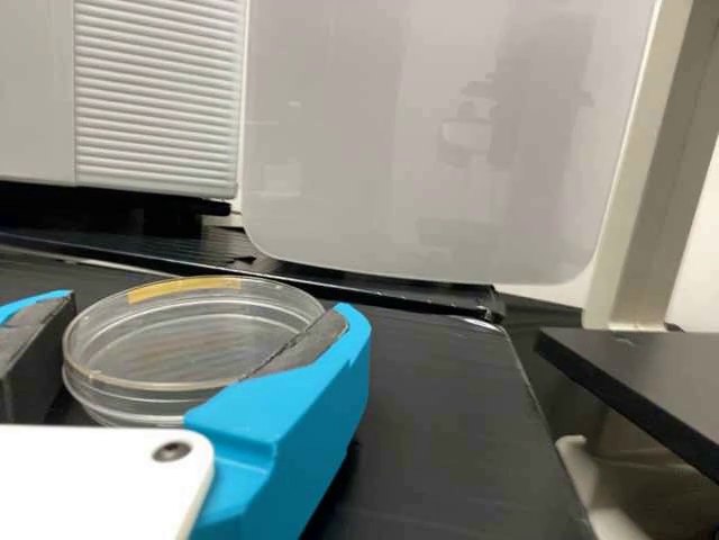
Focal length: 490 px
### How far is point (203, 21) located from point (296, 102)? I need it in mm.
130

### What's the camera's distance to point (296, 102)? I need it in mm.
305

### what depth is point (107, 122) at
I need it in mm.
373

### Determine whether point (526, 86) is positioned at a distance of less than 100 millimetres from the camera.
no

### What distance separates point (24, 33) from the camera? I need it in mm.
337

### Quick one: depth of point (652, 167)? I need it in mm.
237

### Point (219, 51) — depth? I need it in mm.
381

